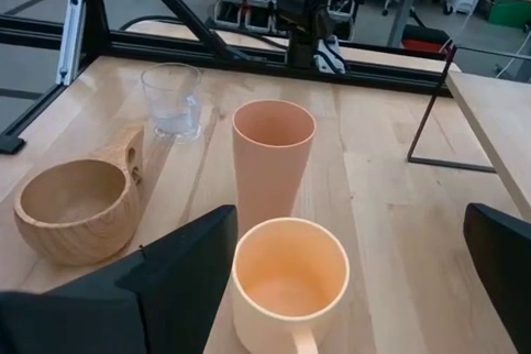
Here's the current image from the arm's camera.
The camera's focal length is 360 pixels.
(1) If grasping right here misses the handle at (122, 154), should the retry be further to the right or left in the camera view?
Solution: left
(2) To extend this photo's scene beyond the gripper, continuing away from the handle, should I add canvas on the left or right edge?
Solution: right
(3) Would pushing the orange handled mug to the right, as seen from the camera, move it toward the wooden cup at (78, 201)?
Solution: no
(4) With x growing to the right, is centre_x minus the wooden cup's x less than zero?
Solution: no
